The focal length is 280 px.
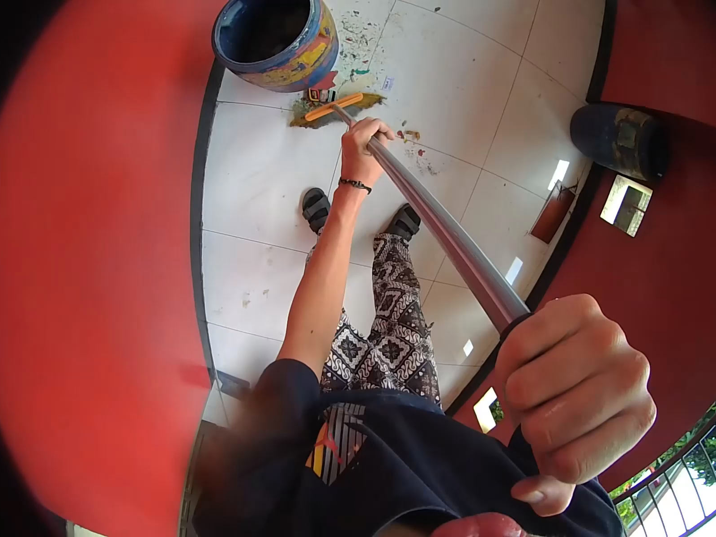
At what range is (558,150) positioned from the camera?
101.4 centimetres

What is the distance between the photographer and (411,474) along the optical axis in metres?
0.18

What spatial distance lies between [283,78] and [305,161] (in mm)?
479

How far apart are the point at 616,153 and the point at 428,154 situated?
83.4cm

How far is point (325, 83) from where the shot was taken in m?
0.88

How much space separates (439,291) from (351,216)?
106.2cm

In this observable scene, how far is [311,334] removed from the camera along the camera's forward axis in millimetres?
371

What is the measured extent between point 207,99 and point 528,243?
1.69 m

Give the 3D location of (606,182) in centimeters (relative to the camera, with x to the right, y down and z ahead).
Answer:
(125.3, -45.4, 91.2)

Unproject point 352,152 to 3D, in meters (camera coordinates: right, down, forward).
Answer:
(-0.012, -0.173, 0.387)

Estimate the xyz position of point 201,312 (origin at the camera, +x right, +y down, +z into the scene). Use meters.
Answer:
(-0.903, 0.248, 1.372)

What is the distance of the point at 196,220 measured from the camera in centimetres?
114.2

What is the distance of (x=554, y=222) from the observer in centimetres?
119.4

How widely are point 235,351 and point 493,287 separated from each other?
177.6cm

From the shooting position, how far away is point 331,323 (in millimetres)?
398

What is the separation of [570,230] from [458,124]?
2.853ft

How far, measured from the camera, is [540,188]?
111.2 cm

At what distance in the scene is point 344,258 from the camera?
41.1cm
